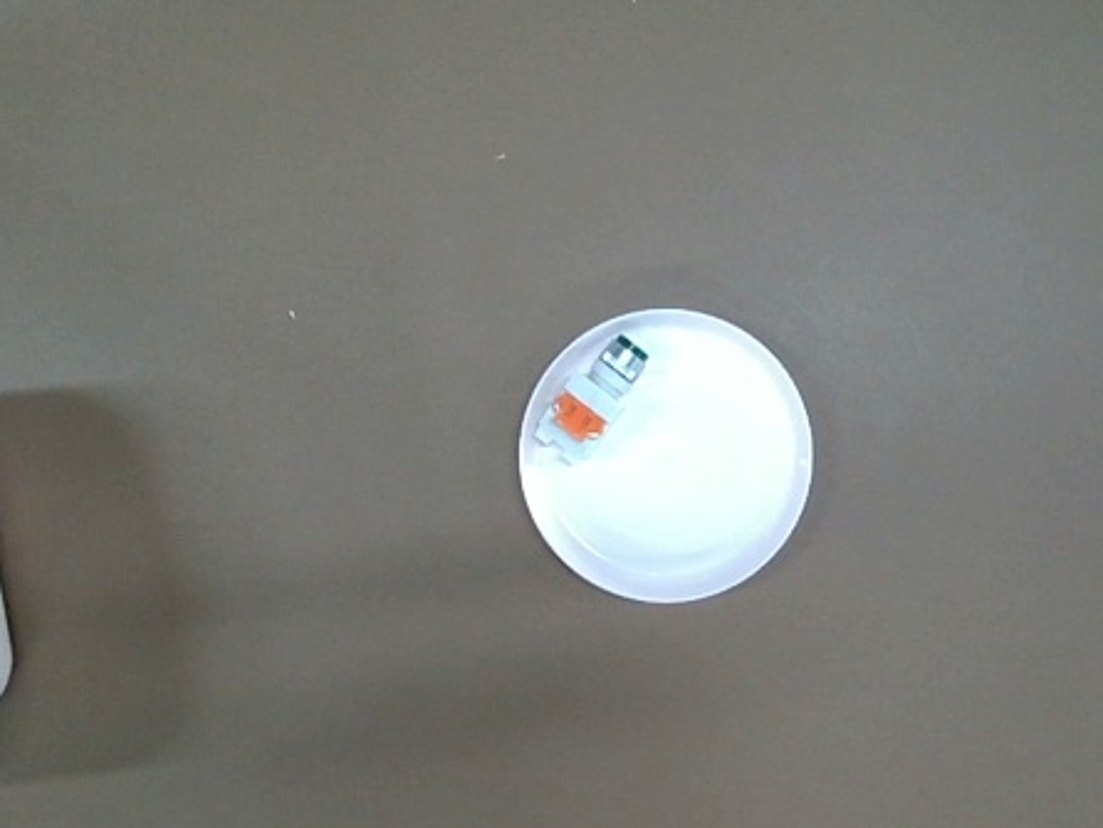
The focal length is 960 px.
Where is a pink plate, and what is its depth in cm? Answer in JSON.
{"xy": [688, 495], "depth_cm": 61.7}
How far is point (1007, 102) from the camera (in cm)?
59.2
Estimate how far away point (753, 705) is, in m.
0.631
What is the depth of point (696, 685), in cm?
63.1
